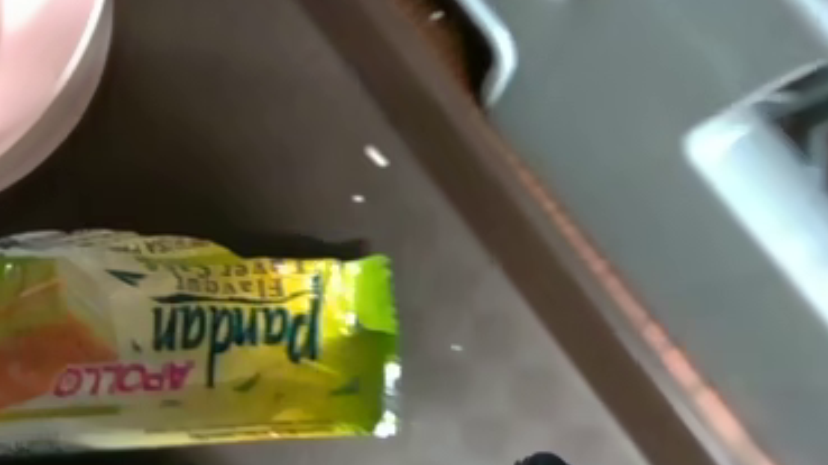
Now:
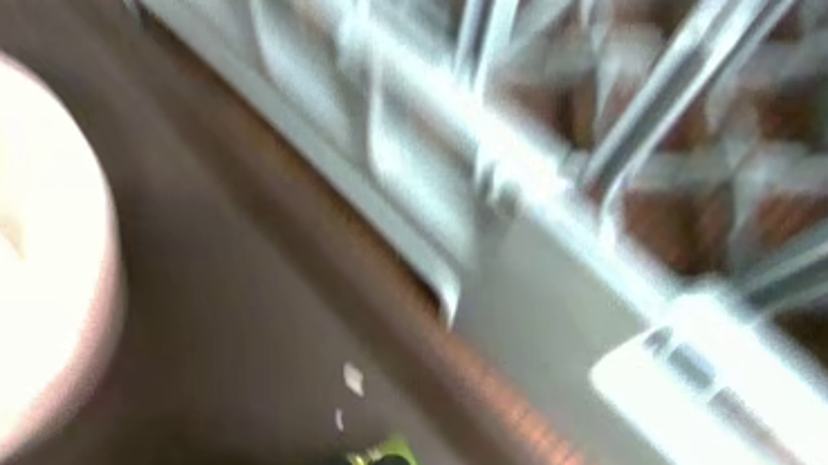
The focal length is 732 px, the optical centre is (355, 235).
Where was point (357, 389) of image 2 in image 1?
[382, 162]
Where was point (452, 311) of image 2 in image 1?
[502, 80]
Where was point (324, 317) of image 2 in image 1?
[344, 85]
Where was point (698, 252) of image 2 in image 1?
hidden
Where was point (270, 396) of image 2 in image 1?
[278, 169]
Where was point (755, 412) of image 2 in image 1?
out of view
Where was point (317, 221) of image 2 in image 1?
out of view
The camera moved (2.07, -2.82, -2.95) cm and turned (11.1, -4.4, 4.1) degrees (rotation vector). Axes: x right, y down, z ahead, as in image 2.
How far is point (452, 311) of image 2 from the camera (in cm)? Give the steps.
Same point in image 1: (502, 80)
Lens distortion: small
Without the rotation = (502, 80) rotated by (-11.1, 4.4, -4.1) degrees = (551, 211)
Disparity in y = 211 - 311 = -100 px
Pixels from centre = 211 - 235 = -24 px
Depth = (focal length * move down - pixels from centre * move ahead) / disparity = (732 * (-2.82) - (-24) * (-2.95)) / (-100) = (-2064.24 - 70.8) / (-100) = -2135.04 / (-100) = 21.4 cm
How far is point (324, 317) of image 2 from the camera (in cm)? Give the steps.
Same point in image 1: (344, 85)
Lens distortion: small
Without the rotation = (344, 85) rotated by (-11.1, 4.4, -4.1) degrees = (395, 228)
Disparity in y = 228 - 317 = -89 px
Pixels from centre = 228 - 235 = -7 px
Depth = (focal length * move down - pixels from centre * move ahead) / disparity = (732 * (-2.82) - (-7) * (-2.95)) / (-89) = (-2064.24 - 20.65) / (-89) = -2084.89 / (-89) = 23.4 cm
